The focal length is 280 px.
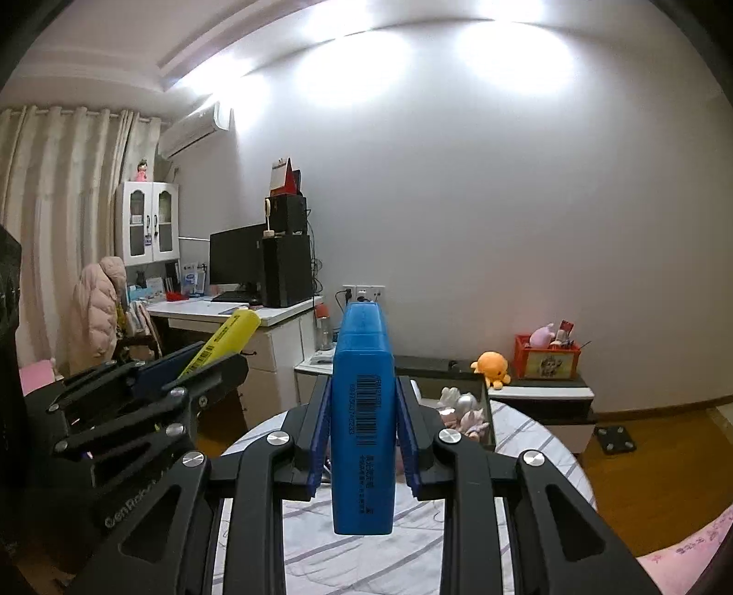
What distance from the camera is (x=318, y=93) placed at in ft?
4.857

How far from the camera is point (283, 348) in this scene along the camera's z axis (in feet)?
4.263

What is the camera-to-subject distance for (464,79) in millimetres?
1196

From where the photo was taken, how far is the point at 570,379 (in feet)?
3.571

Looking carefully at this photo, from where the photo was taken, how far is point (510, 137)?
119.5 cm

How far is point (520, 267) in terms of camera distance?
1311 mm

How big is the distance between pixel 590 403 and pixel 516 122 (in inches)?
57.20

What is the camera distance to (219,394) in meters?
0.119

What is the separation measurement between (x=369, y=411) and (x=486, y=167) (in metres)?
1.513

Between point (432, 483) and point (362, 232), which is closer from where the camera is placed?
point (432, 483)

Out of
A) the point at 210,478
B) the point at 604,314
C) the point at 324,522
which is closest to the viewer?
the point at 210,478

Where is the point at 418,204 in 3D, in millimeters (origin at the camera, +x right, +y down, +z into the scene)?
(272, -490, 1429)

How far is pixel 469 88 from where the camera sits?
1203mm

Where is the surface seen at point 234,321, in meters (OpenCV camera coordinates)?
(-0.077, 0.013, 0.154)

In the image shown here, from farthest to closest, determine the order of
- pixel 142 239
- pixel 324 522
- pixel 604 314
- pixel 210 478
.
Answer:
pixel 142 239
pixel 604 314
pixel 324 522
pixel 210 478

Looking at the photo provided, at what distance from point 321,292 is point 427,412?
1.639m

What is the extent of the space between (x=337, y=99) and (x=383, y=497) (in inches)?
74.89

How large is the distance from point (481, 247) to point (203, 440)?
6.218 ft

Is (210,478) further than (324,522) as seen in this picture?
No

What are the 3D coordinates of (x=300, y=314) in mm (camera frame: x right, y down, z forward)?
(-346, 88, 1458)

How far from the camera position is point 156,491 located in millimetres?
45

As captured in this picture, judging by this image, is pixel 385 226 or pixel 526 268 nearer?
pixel 526 268

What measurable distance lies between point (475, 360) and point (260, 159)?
6.126ft
